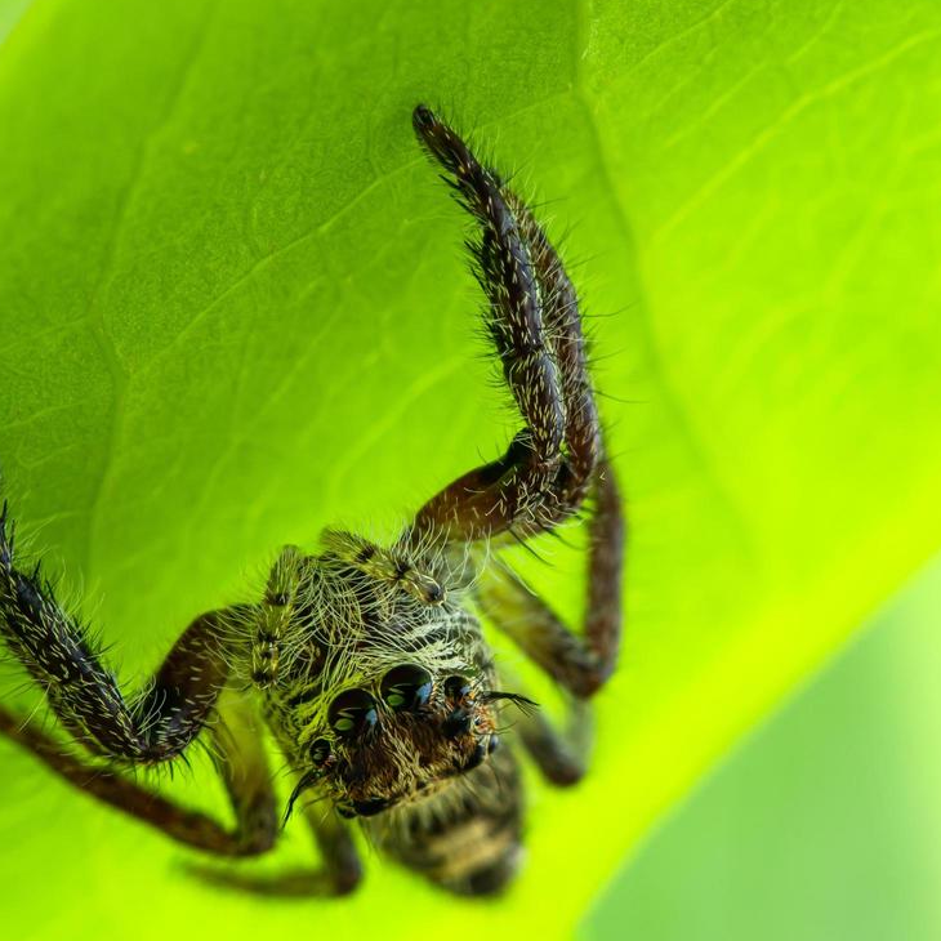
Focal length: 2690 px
> I'd like the distance from the camera to the spider at (356, 628).
a. 2.7 centimetres
b. 4.6 centimetres
c. 0.9 centimetres
d. 1.5 centimetres
b.
